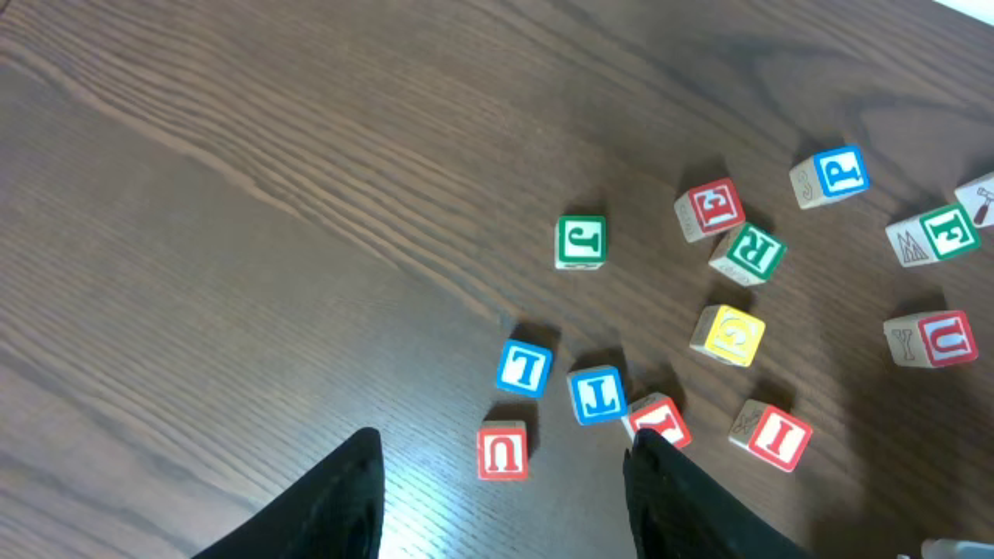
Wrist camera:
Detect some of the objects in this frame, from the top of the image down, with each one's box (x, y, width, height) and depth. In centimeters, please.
1. blue letter block: [814, 146, 56, 53]; 32.0 cm
2. red letter block: [674, 179, 72, 63]; 32.0 cm
3. green letter block: [919, 203, 61, 58]; 31.3 cm
4. green letter block: [554, 216, 53, 54]; 32.1 cm
5. green letter block: [710, 224, 77, 63]; 31.6 cm
6. yellow letter block: [690, 304, 76, 62]; 31.1 cm
7. white letter block: [884, 311, 94, 57]; 30.6 cm
8. blue letter block: [495, 340, 58, 58]; 31.3 cm
9. blue letter block: [568, 366, 59, 59]; 31.0 cm
10. white letter block: [621, 393, 72, 56]; 30.7 cm
11. white letter block: [728, 399, 84, 73]; 30.4 cm
12. red letter block: [477, 421, 51, 60]; 30.8 cm

